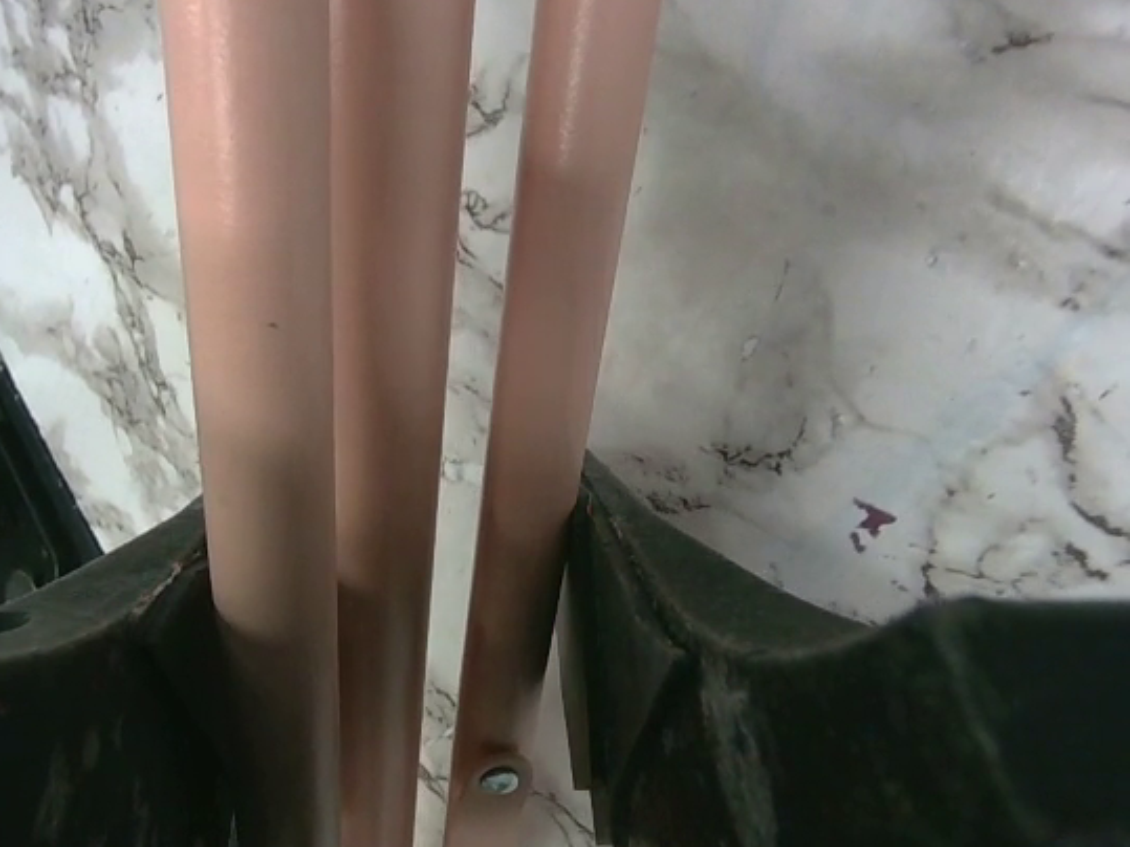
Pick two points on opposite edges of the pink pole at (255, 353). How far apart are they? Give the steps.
Real size ~ 1.3 cm
Edge pixels: (191, 355), (329, 352)
Size in pixels = sqrt((329 - 191)**2 + (355 - 352)**2) = 138 px
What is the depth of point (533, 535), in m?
0.11
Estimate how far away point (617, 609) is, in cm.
8.6
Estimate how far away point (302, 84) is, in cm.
6.8
